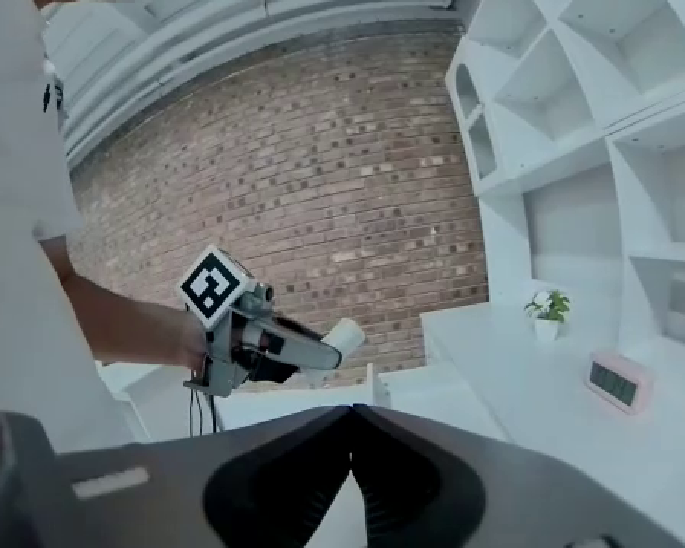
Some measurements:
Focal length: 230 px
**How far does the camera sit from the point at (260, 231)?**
123.4 cm

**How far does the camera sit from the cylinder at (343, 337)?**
25.5 cm

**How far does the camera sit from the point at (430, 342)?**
89.8 cm

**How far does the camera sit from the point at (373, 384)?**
60.3 cm

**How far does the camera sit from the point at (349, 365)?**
123.1 cm

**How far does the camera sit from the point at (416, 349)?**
117.9 cm

